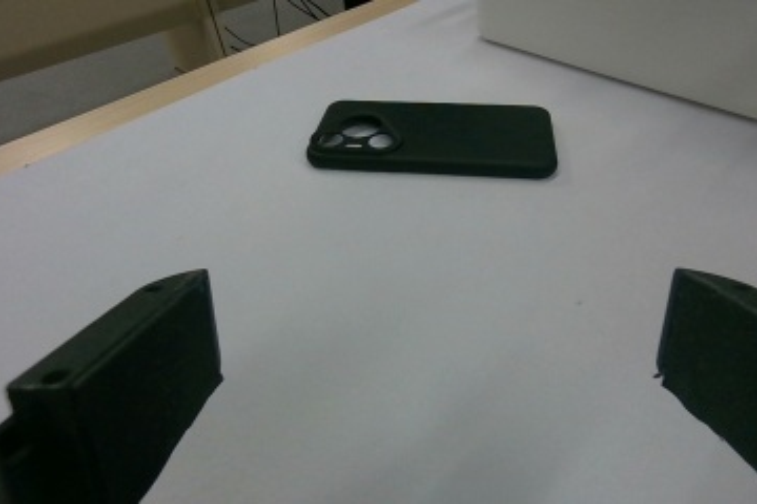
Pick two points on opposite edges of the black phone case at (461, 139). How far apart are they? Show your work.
Physical span ≈ 16.5 cm
Edge pixels: (312, 135), (554, 142)
Span in the image = sqrt((554 - 312)^2 + (142 - 135)^2) = 242 px
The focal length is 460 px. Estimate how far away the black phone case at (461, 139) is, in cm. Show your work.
Distance = focal length * physical span / span in the image = 460 * 16.5 / 242 = 31.4 cm
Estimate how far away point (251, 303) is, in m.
0.23
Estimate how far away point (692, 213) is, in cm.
26.4
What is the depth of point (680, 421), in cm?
18.2
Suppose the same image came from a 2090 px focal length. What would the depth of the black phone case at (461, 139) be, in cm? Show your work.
Distance = focal length * physical span / span in the image = 2090 * 16.5 / 242 = 142.5 cm
